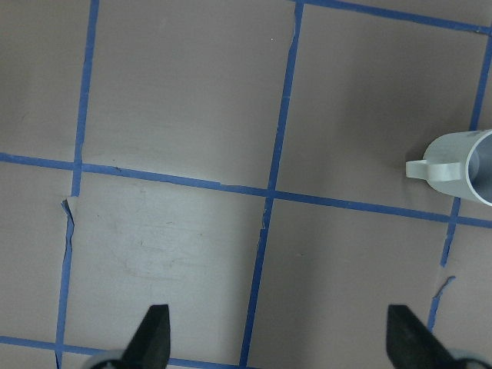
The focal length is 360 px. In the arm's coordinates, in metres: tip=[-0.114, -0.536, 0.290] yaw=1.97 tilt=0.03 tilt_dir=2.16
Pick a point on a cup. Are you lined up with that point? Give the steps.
Cup: pixel (462, 165)
Spot straight below the gripper: (250, 208)
Gap right in the image: about 0.212 m
Gap up in the image: about 0.056 m
Image right, in the arm's axes = (cos(yaw), sin(yaw)) = (cos(1.97), sin(1.97)) = (-0.389, 0.921)
Image up, in the arm's axes = (-sin(yaw), cos(yaw)) = (-0.921, -0.389)
Move = gap right * image right + gap up * image up = 0.212 * (-0.389, 0.921) + 0.056 * (-0.921, -0.389) = (-0.134, 0.173) m
New position = tip + move = (-0.114, -0.536) + (-0.134, 0.173) = (-0.248, -0.363) m
Distance to move = sqrt((-0.134)^2 + 0.173^2) = 0.219 m
Lined up (within 0.02 m)? 0.219 >= 0.02, so no
